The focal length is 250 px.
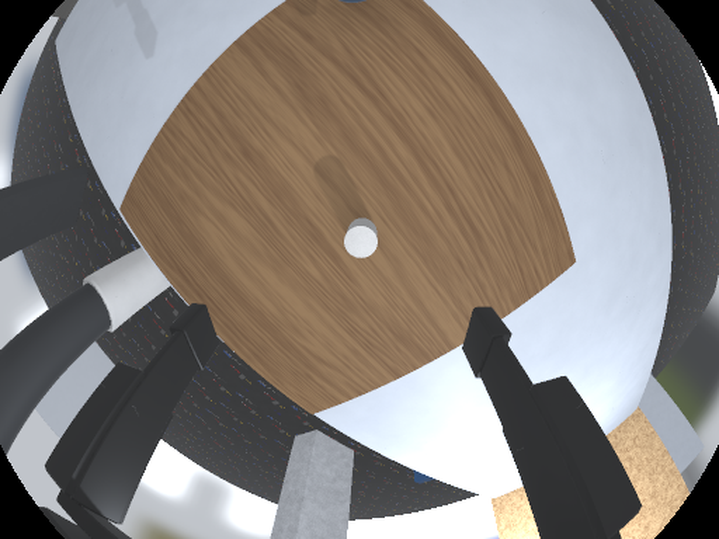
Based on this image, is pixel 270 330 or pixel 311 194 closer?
pixel 311 194

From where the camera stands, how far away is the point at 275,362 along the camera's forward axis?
0.235m

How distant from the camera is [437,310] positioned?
201 millimetres

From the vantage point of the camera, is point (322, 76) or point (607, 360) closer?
point (322, 76)

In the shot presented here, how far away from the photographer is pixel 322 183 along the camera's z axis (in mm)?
166

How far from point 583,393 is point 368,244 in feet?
1.463

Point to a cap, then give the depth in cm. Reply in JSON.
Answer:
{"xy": [361, 237], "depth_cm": 15.4}

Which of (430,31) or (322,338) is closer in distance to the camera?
(430,31)

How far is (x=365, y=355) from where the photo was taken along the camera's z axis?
0.734 feet

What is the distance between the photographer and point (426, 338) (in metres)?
0.213

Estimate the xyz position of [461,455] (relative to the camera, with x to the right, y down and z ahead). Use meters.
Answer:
(0.173, 0.316, 0.314)

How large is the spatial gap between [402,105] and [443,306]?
0.521ft

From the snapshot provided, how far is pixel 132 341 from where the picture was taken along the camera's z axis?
55.71 inches

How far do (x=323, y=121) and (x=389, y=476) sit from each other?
2912 mm

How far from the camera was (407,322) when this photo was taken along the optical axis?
0.207m

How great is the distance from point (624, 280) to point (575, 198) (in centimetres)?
15.5

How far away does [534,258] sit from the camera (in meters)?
0.178

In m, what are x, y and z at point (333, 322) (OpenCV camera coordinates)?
(-0.022, 0.045, 0.210)
